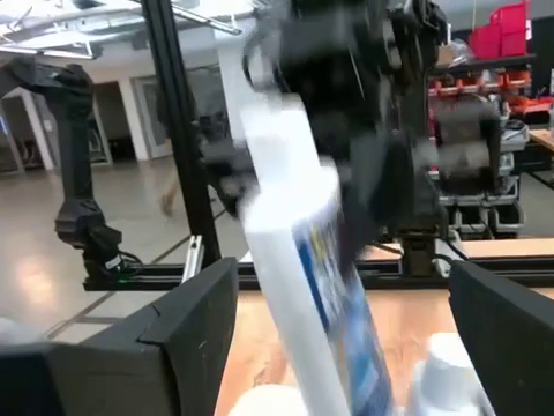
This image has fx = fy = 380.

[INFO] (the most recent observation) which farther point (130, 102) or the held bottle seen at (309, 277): Point (130, 102).
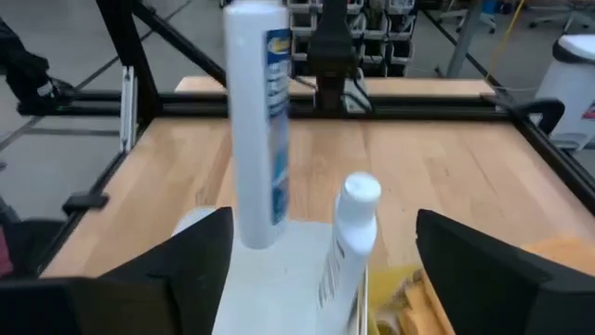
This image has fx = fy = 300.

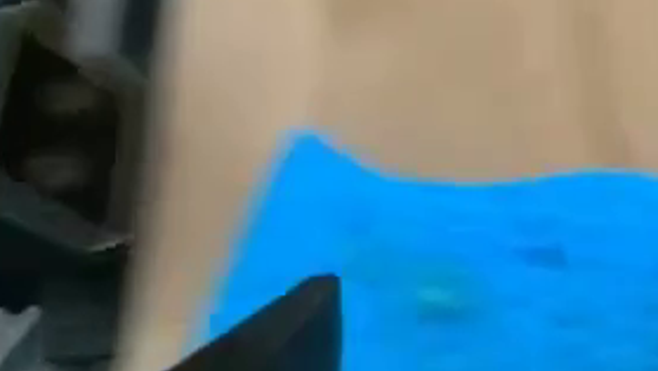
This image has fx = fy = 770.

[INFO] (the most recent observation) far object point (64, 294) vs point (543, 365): Point (64, 294).
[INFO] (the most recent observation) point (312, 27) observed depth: 19.8 centimeters.
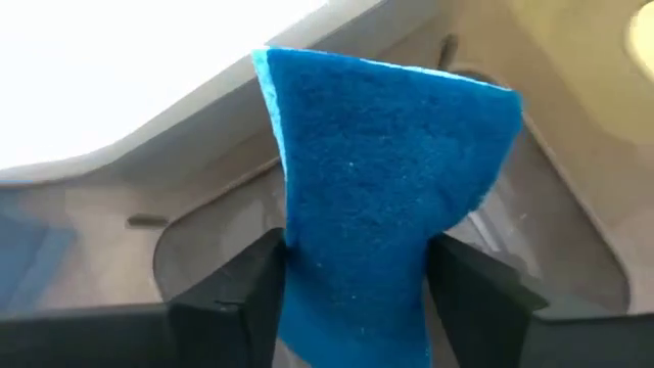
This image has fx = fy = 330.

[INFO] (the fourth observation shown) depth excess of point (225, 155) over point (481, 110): 7.3 centimeters.
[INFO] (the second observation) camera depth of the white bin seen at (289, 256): 36.9 centimeters.
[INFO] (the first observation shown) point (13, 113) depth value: 484.2 centimeters.
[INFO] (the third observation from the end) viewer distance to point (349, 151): 53.5 centimeters.
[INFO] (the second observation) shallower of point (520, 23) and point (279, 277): Point (279, 277).
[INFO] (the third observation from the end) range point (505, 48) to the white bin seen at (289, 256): 363.8 centimeters.
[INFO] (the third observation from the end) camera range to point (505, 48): 302.2 centimeters.
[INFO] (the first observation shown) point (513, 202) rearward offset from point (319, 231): 188.6 centimeters.
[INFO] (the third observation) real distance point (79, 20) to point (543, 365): 13.4 centimeters.
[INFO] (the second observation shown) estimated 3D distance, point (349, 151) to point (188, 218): 29.1 centimeters.
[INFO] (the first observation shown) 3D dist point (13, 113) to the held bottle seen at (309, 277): 582.8 centimeters.
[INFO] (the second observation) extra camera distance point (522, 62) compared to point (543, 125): 217.5 centimeters.
